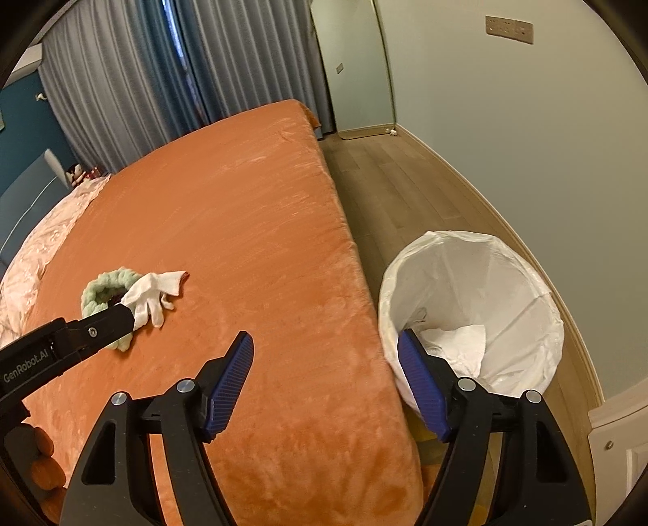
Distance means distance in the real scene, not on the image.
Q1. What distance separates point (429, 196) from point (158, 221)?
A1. Straight line: 1217 millimeters.

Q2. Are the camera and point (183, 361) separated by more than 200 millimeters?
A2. Yes.

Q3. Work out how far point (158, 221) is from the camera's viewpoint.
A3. Somewhere near 571 millimeters.

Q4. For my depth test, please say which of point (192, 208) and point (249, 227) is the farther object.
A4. Point (192, 208) is deeper.

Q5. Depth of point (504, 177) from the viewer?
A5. 841 millimeters from the camera.

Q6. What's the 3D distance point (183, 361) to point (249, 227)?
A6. Approximately 272 millimeters.

